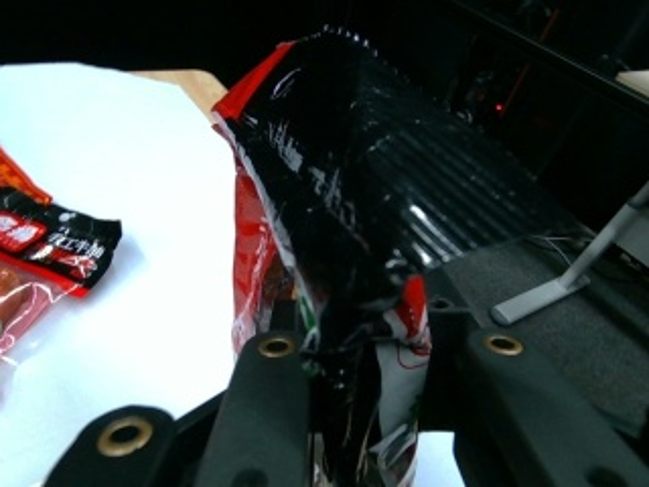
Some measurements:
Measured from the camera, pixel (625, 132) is 1.6 m away.
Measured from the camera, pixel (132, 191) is 0.4 m away.
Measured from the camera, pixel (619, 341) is 1.4 m away.
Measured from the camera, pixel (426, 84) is 1.5 m away.
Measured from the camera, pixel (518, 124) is 1.8 m away.
